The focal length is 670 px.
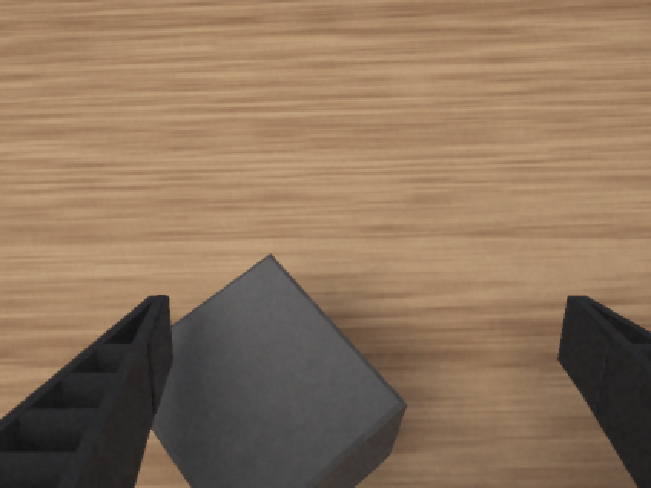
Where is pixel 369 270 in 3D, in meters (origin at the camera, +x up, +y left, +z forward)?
(-0.009, -0.015, 0.227)

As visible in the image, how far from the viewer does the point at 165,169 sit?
0.248 meters

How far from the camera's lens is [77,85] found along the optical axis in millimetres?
269

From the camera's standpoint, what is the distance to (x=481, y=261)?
0.751 feet

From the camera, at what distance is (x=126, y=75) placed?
0.271 metres

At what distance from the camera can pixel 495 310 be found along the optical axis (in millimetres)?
220

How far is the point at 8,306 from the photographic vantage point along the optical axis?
0.222 metres

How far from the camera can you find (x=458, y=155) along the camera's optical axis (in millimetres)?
250

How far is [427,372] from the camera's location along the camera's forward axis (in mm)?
211

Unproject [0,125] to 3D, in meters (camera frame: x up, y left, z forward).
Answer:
(0.047, 0.129, 0.259)
